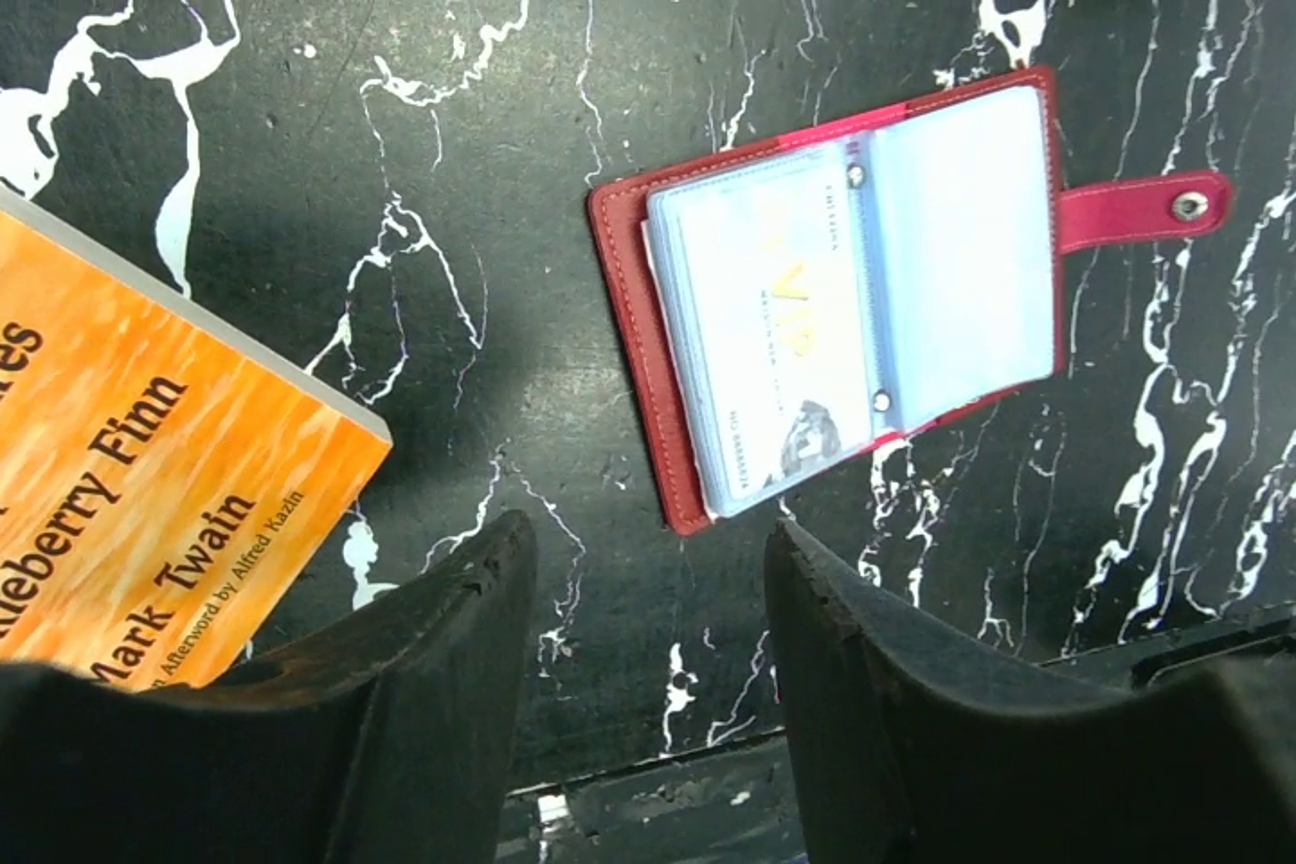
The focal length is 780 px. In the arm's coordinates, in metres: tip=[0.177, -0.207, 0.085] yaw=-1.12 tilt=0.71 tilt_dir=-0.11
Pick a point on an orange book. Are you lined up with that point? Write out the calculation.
Orange book: at (89, 486)
Going straight down, the gripper lands at: (539, 433)
Gap right in the picture: about -0.099 m
Gap up in the picture: about 0.006 m (measured parallel to the ground, though from here the point appears below the landing spot)
Picture right, in the arm's axes = (cos(yaw), sin(yaw)) = (cos(-1.12), sin(-1.12)) = (0.436, -0.900)
Picture up, in the arm's axes = (-sin(yaw), cos(yaw)) = (0.900, 0.436)
Move = gap right * picture right + gap up * picture up = -0.099 * (0.436, -0.900) + 0.006 * (0.900, 0.436) = (-0.038, 0.092) m
New position = tip + move = (0.177, -0.207) + (-0.038, 0.092) = (0.139, -0.115) m
Length of the move = sqrt((-0.038)^2 + 0.092^2) = 0.100 m
Lined up (within 0.02 m)? 0.100 >= 0.02, so no
